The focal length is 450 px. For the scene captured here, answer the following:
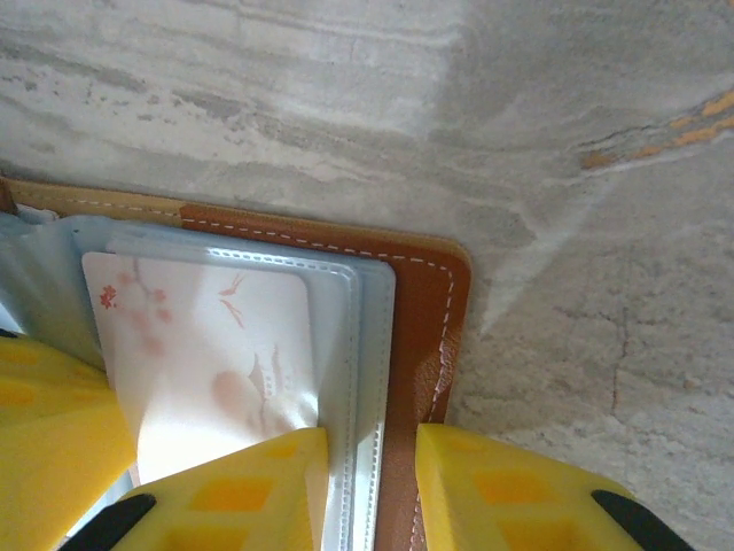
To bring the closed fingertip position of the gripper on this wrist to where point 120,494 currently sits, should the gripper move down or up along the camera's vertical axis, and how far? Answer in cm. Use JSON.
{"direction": "down", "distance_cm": 2.2}

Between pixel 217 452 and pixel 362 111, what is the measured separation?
0.08 m

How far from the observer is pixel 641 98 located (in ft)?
0.20

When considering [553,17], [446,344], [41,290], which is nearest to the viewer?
[553,17]

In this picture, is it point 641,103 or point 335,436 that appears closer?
point 641,103

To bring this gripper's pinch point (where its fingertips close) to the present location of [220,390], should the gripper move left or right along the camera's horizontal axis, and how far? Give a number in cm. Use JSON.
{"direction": "left", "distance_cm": 3.3}

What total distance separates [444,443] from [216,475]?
39mm

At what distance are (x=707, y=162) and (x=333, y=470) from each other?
0.09 meters

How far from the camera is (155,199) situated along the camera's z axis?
0.09 m

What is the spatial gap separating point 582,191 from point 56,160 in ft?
0.35

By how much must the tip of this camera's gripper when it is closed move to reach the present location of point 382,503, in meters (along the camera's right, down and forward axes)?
(0.002, 0.015, 0.006)

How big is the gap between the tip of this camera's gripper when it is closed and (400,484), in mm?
12

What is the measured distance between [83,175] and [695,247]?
0.382ft

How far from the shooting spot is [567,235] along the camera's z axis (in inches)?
2.84

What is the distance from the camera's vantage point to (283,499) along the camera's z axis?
6.3cm

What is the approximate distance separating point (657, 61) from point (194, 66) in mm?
74

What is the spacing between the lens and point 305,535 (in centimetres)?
6.9

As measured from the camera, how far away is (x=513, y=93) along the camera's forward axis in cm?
6.7

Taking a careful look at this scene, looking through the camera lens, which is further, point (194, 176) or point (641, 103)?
point (194, 176)

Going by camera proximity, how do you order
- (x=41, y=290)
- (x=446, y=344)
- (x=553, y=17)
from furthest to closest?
(x=41, y=290) > (x=446, y=344) > (x=553, y=17)

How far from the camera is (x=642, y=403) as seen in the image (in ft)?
0.26

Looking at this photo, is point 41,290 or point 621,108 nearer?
point 621,108

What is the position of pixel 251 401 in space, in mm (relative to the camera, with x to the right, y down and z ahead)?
(-25, 27, 95)

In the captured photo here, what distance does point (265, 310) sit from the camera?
0.09m

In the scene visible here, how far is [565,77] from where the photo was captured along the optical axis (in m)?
0.06

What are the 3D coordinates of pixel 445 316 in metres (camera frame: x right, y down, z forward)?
(0.014, 0.007, 0.081)

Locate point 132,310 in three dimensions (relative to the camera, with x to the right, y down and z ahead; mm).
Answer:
(-51, 7, 96)
